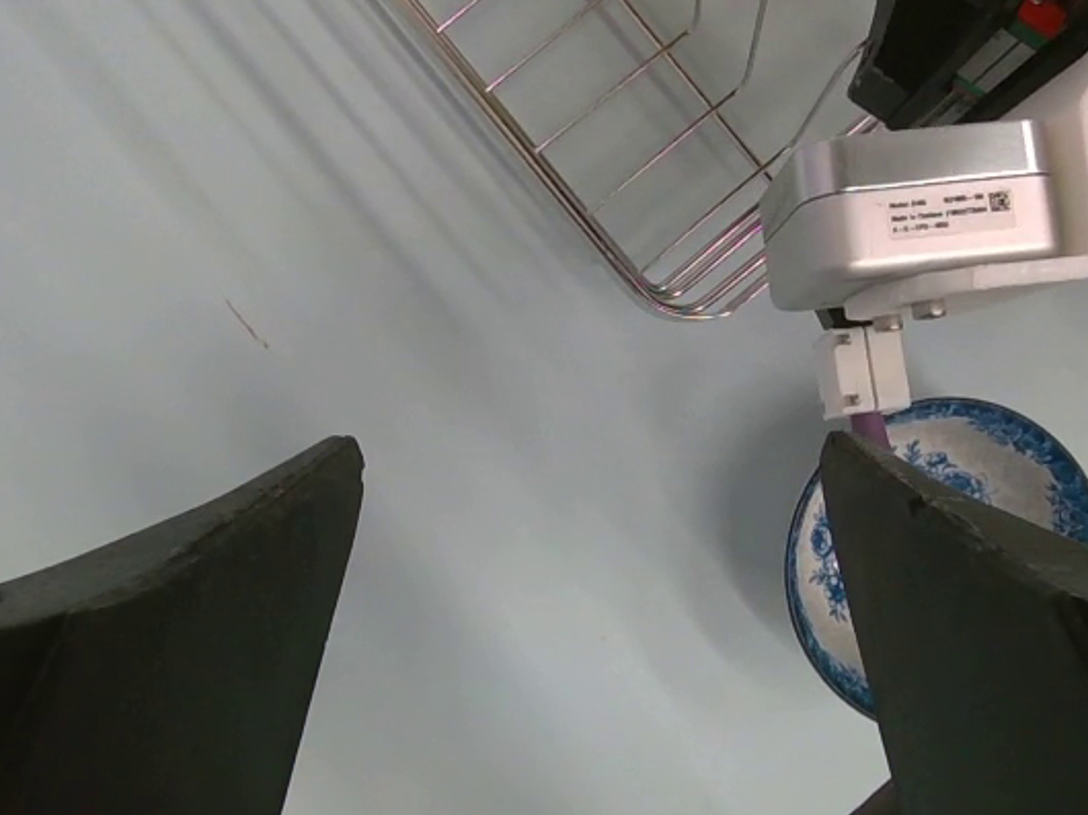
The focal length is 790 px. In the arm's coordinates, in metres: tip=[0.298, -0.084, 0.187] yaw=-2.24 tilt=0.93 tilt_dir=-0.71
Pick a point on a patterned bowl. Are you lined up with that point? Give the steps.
Patterned bowl: pixel (976, 446)
Where the gripper would land if it went straight down: (578, 421)
Error right in the image ≈ 0.150 m
Error up in the image ≈ -0.011 m
Image right, in the arm's axes = (cos(yaw), sin(yaw)) = (cos(-2.24), sin(-2.24)) = (-0.620, -0.784)
Image up, in the arm's axes = (-sin(yaw), cos(yaw)) = (0.784, -0.620)
Move = error right × image right + error up × image up = 0.150 × (-0.620, -0.784) + (-0.011) × (0.784, -0.620) = (-0.102, -0.111) m
Goal = tip + move = (0.298, -0.084) + (-0.102, -0.111) = (0.196, -0.195) m
Length of the move = √((-0.102)² + (-0.111)²) = 0.151 m
Lined up (within 0.02 m)? 0.151 ≥ 0.02, so no
